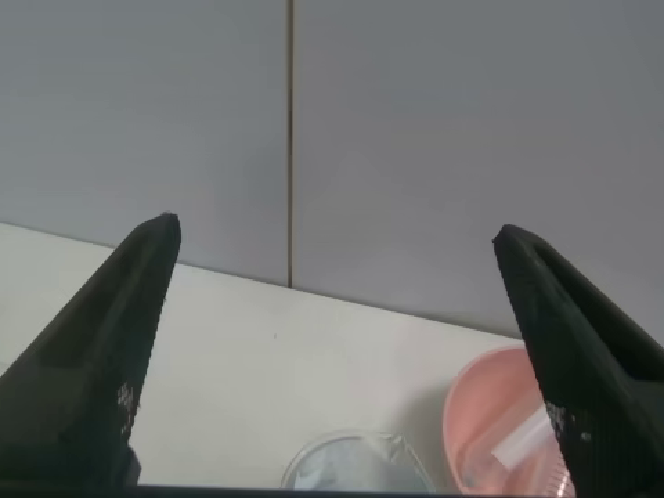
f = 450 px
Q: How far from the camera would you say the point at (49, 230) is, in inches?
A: Estimated at 18.6 in.
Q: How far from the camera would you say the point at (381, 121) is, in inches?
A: Estimated at 12.0 in.
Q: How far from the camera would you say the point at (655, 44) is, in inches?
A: Estimated at 9.6 in.
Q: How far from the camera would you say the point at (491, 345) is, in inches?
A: Estimated at 16.2 in.
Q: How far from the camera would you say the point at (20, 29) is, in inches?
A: Estimated at 12.4 in.
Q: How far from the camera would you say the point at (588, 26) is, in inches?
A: Estimated at 9.6 in.
